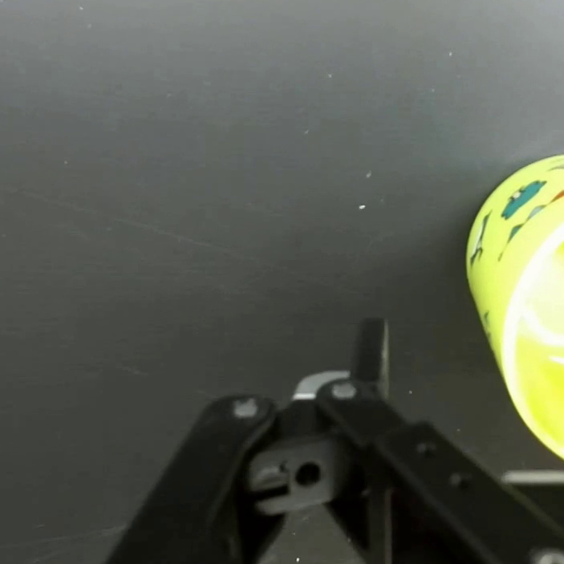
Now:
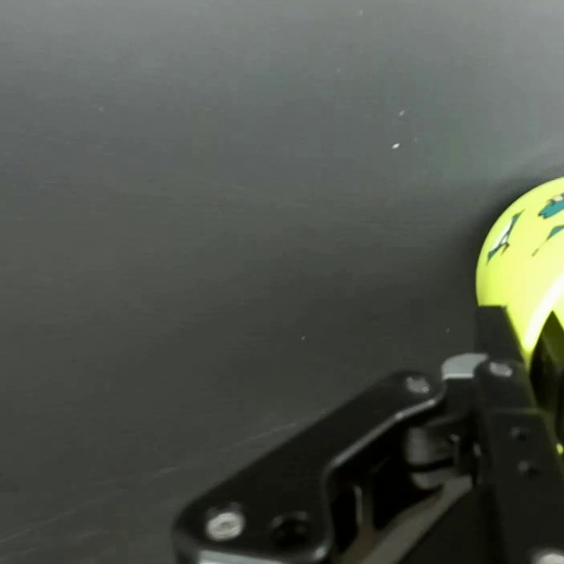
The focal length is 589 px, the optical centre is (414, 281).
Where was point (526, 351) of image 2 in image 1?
moved
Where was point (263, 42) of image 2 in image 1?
[229, 105]
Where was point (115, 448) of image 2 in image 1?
[66, 504]
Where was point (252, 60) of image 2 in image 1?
[217, 122]
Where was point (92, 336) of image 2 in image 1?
[45, 390]
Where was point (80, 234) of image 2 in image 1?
[37, 288]
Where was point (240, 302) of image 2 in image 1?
[199, 360]
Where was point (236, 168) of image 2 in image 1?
[198, 227]
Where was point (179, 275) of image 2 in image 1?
[137, 331]
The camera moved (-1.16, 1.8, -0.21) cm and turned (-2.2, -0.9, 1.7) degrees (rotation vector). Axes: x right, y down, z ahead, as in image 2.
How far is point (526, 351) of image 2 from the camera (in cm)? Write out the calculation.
Same point in image 1: it moved, so can't triangulate
Estimated depth: about 15.2 cm
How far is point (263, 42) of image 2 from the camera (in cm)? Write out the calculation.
Same point in image 1: (229, 105)
Lens distortion: small
Without the rotation = (229, 105) rotated by (2.2, 0.9, -1.7) degrees = (231, 87)
Disparity in y = 87 - 42 = 45 px
Pixels from centre = 87 - 281 = -194 px
Depth = (focal length * move down - pixels from centre * move ahead) / disparity = (589 * 1.8 - (-194) * (-0.21)) / 45 = (1060.2 - 40.74) / 45 = 1019.46 / 45 = 22.7 cm
